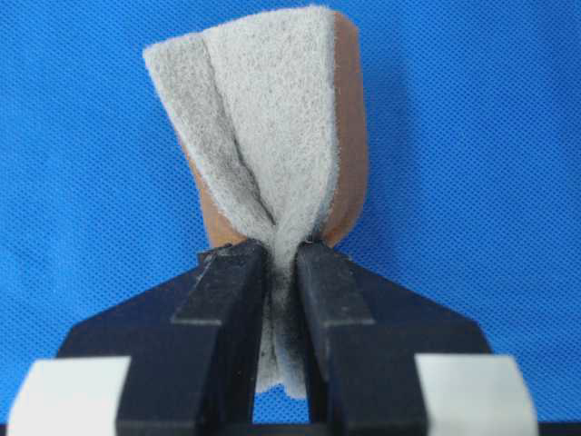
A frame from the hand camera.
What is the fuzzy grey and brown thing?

a folded cloth

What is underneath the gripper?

a blue textured surface

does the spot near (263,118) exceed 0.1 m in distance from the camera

yes

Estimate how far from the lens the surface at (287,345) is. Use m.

Somewhere near 0.153 m.

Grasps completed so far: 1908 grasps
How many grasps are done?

1908 grasps have been completed so far.

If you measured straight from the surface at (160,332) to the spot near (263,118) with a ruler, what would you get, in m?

0.088 m or so.

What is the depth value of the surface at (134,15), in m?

I'd estimate 0.192 m.

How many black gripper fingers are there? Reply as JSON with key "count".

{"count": 2}

